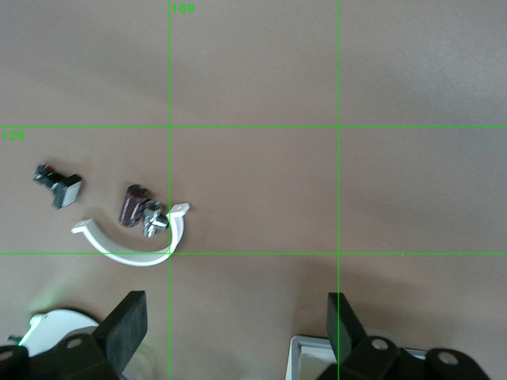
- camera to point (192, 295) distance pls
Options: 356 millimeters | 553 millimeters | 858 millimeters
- 553 millimeters
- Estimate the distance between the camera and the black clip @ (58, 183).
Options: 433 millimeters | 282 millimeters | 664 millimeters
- 433 millimeters
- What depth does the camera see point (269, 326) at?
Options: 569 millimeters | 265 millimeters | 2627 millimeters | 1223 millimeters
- 569 millimeters
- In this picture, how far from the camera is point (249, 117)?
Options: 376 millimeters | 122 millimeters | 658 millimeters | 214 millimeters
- 376 millimeters
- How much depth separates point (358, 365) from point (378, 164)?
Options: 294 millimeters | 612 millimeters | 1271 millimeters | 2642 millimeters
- 294 millimeters
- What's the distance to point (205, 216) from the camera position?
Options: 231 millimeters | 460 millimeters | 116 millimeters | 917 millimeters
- 460 millimeters
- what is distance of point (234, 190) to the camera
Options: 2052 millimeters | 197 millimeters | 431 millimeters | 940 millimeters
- 431 millimeters
